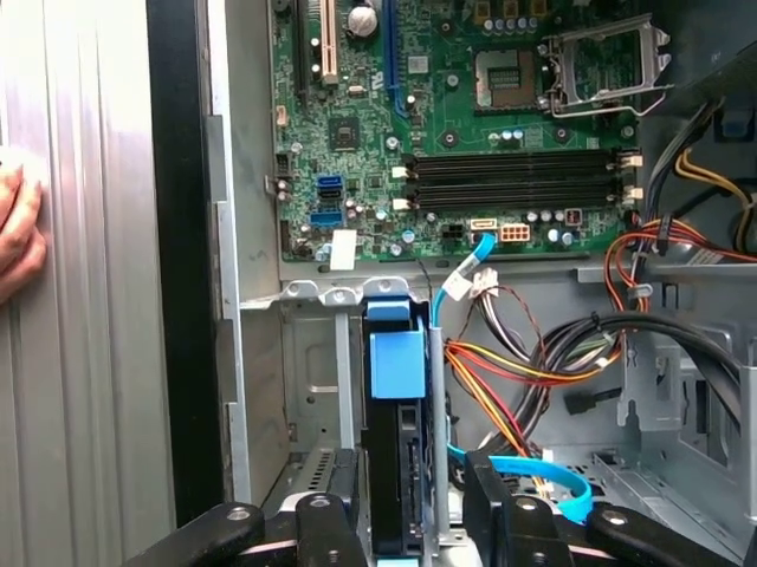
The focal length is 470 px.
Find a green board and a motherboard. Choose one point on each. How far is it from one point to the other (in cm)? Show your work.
Green board: pixel (335, 135), depth ≈ 31.9 cm
Motherboard: pixel (440, 123), depth ≈ 31.7 cm
Difference in the image plane ≈ 7.2 cm
Depth difference = 31.9 - 31.7 = 0.2 cm
Straight-line distance = √(difference in the image plane² + depth difference²) = √(7.2² + 0.2²) = 7.2 cm
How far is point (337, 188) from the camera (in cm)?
31.8
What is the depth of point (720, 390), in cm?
21.8
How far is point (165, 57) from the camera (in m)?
0.165
